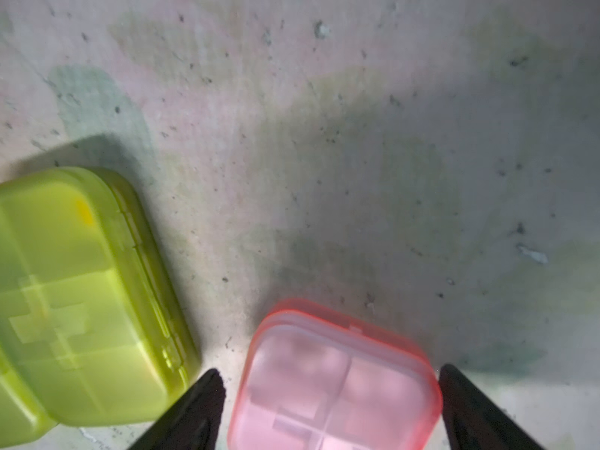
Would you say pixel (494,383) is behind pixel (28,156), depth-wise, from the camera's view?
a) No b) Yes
a)
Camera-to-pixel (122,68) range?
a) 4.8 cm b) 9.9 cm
b)
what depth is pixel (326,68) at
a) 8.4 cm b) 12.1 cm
a)
